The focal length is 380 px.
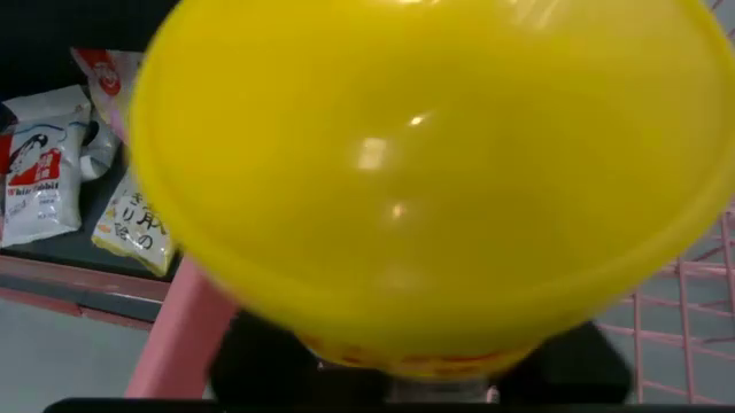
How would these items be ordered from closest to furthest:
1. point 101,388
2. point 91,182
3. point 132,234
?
point 132,234 → point 91,182 → point 101,388

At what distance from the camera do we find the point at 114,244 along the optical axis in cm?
44.0

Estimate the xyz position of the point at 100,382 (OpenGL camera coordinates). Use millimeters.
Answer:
(-664, -442, -942)

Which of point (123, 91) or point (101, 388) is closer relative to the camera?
point (123, 91)

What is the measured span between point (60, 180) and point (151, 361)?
1.607 ft

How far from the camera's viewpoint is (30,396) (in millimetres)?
993

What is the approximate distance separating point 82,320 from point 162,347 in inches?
45.58

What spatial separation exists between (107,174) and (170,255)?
0.20 m

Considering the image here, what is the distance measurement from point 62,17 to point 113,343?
0.80 m

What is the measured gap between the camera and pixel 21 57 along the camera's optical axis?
595 mm

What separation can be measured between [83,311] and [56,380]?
195 mm

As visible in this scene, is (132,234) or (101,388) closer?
(132,234)

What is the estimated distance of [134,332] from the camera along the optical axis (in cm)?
95.2

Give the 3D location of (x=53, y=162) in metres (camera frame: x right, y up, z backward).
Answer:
(-0.409, 0.058, -0.493)

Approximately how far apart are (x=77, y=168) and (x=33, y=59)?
0.805 feet

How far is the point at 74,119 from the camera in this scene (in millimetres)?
521

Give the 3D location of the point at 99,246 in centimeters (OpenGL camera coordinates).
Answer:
(-32.1, -4.8, -45.2)

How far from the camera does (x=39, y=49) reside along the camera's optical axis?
56.8 cm

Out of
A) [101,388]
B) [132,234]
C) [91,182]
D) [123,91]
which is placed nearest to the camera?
[123,91]

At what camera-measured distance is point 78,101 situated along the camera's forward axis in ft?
1.71

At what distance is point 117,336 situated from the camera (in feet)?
3.16

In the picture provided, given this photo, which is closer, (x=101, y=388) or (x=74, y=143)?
(x=74, y=143)

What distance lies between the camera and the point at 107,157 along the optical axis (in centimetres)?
52.3
